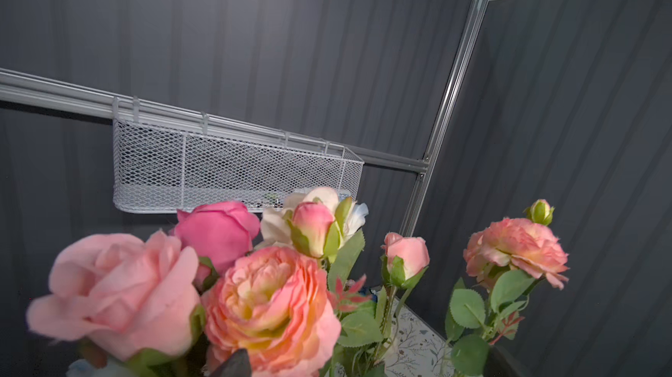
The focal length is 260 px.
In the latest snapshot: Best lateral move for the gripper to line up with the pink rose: left.
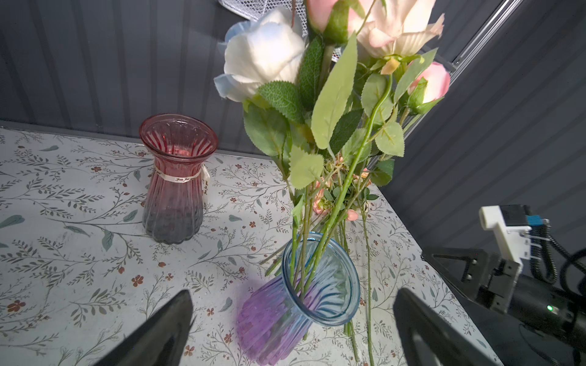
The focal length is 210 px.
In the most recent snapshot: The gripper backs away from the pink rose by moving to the left.
